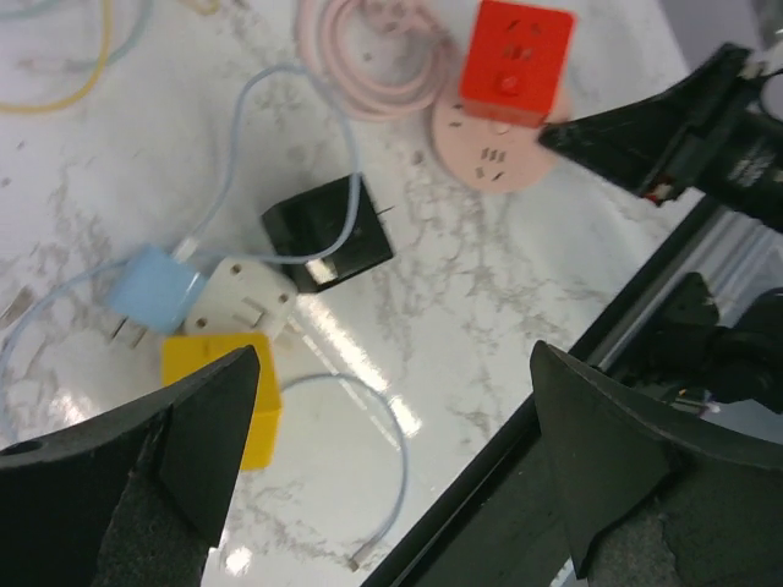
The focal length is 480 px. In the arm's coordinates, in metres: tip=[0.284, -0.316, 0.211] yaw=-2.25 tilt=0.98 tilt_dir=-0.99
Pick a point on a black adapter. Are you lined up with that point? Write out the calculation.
Black adapter: at (306, 223)
Spot straight below the gripper: (280, 333)
Error right in the image ~ 0.007 m
Error up in the image ~ 0.066 m
Image right, in the arm's axes = (cos(yaw), sin(yaw)) = (cos(-2.25), sin(-2.25)) = (-0.628, -0.778)
Image up, in the arm's axes = (-sin(yaw), cos(yaw)) = (0.778, -0.628)
Move = error right * image right + error up * image up = 0.007 * (-0.628, -0.778) + 0.066 * (0.778, -0.628) = (0.047, -0.047) m
New position = tip + move = (0.284, -0.316) + (0.047, -0.047) = (0.331, -0.363) m
Length of the move = sqrt(0.047**2 + (-0.047)**2) = 0.066 m
Lined up (within 0.02 m)? 0.066 >= 0.02, so no
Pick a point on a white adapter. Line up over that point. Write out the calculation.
White adapter: at (246, 296)
Spot straight below the gripper: (280, 333)
Error right in the image ~ -0.022 m
Error up in the image ~ 0.024 m
Image right, in the arm's axes = (cos(yaw), sin(yaw)) = (cos(-2.25), sin(-2.25)) = (-0.628, -0.778)
Image up, in the arm's axes = (-sin(yaw), cos(yaw)) = (0.778, -0.628)
Move = error right * image right + error up * image up = -0.022 * (-0.628, -0.778) + 0.024 * (0.778, -0.628) = (0.032, 0.002) m
New position = tip + move = (0.284, -0.316) + (0.032, 0.002) = (0.316, -0.314) m
Length of the move = sqrt(0.032**2 + 0.002**2) = 0.032 m
Lined up already (within 0.02 m)? 0.032 >= 0.02, so no
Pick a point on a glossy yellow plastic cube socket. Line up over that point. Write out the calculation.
Glossy yellow plastic cube socket: at (186, 354)
Spot straight below the gripper: (280, 333)
Error right in the image ~ -0.058 m
Error up in the image ~ -0.009 m
Image right, in the arm's axes = (cos(yaw), sin(yaw)) = (cos(-2.25), sin(-2.25)) = (-0.628, -0.778)
Image up, in the arm's axes = (-sin(yaw), cos(yaw)) = (0.778, -0.628)
Move = error right * image right + error up * image up = -0.058 * (-0.628, -0.778) + (-0.009) * (0.778, -0.628) = (0.029, 0.051) m
New position = tip + move = (0.284, -0.316) + (0.029, 0.051) = (0.313, -0.265) m
Length of the move = sqrt(0.029**2 + 0.051**2) = 0.059 m
Lined up already (within 0.02 m)? 0.059 >= 0.02, so no
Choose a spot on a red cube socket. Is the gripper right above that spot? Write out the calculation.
Red cube socket: at (515, 64)
Spot straight below the gripper: (280, 333)
Error right in the image ~ 0.121 m
Error up in the image ~ 0.163 m
Image right, in the arm's axes = (cos(yaw), sin(yaw)) = (cos(-2.25), sin(-2.25)) = (-0.628, -0.778)
Image up, in the arm's axes = (-sin(yaw), cos(yaw)) = (0.778, -0.628)
Move = error right * image right + error up * image up = 0.121 * (-0.628, -0.778) + 0.163 * (0.778, -0.628) = (0.051, -0.197) m
New position = tip + move = (0.284, -0.316) + (0.051, -0.197) = (0.335, -0.513) m
Length of the move = sqrt(0.051**2 + (-0.197)**2) = 0.203 m
Lined up (within 0.02 m)? 0.203 >= 0.02, so no
